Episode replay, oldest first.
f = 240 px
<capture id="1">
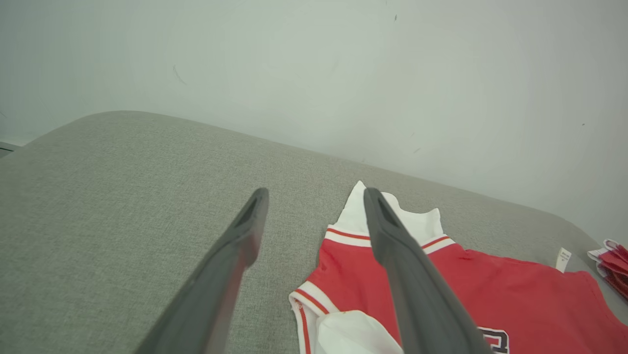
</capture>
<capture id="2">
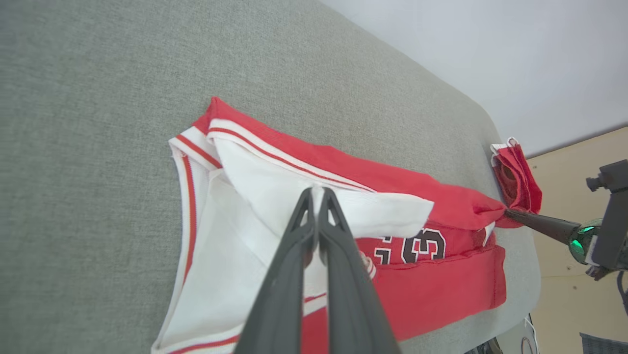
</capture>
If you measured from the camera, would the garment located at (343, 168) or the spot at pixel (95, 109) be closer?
the spot at pixel (95, 109)

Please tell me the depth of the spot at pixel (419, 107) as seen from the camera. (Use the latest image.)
about 353 millimeters

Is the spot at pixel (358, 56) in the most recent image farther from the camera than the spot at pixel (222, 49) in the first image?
no

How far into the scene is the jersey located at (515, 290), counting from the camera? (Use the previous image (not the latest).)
about 252 millimeters

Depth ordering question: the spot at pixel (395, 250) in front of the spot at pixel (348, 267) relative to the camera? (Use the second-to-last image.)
yes

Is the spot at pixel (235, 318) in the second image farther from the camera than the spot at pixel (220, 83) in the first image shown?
no

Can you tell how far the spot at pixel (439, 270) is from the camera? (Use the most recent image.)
about 251 millimeters

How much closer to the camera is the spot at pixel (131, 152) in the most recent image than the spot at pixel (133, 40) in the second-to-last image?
320 millimeters

